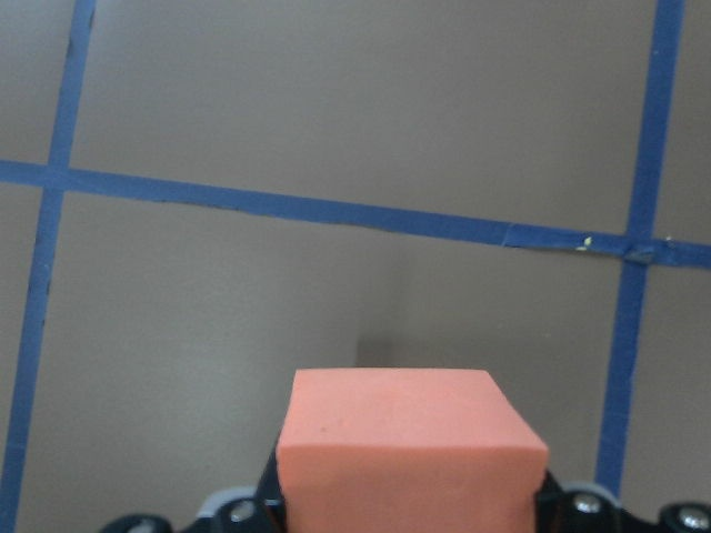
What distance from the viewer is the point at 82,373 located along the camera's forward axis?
0.22 meters

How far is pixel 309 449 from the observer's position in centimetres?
11.8

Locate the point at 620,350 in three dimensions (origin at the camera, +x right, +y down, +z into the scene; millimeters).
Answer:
(101, 32, 198)

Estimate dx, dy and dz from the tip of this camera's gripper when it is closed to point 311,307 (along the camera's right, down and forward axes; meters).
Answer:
(-0.031, -0.042, 0.050)

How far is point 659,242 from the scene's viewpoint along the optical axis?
19.9 centimetres

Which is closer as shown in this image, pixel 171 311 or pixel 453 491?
pixel 453 491

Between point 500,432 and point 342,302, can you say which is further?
point 342,302

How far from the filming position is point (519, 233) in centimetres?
20.4

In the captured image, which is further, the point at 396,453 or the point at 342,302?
the point at 342,302

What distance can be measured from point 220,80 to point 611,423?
210mm

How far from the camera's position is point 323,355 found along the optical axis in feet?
0.69

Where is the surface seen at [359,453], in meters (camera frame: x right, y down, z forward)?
(0.001, 0.043, 0.119)

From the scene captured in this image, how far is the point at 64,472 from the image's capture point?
0.22 metres

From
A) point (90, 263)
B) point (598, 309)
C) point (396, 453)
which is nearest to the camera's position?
point (396, 453)

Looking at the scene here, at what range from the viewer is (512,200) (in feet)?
0.67

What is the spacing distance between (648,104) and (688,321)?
0.281ft

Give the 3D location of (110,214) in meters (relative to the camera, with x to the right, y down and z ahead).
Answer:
(-0.106, -0.023, 0.221)

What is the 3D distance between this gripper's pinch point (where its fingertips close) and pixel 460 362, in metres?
0.06

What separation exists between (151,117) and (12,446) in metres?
0.15

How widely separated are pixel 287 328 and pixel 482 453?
111 millimetres

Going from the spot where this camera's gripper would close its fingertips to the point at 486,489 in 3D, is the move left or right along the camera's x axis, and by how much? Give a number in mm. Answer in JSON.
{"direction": "right", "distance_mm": 18}

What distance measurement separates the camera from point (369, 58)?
8.41 inches

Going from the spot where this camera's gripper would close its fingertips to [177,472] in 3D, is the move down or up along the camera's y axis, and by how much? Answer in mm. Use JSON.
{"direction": "down", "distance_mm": 27}

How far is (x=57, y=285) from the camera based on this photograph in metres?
0.22

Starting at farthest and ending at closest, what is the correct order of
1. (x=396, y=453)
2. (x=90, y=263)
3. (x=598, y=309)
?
1. (x=90, y=263)
2. (x=598, y=309)
3. (x=396, y=453)

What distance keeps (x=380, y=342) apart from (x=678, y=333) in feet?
0.37

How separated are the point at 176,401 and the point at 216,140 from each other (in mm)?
111
